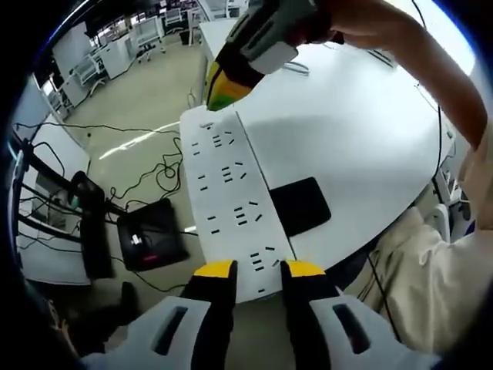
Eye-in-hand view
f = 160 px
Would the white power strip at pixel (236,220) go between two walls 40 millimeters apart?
no
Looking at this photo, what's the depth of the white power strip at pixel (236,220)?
Roughly 13.8 centimeters.
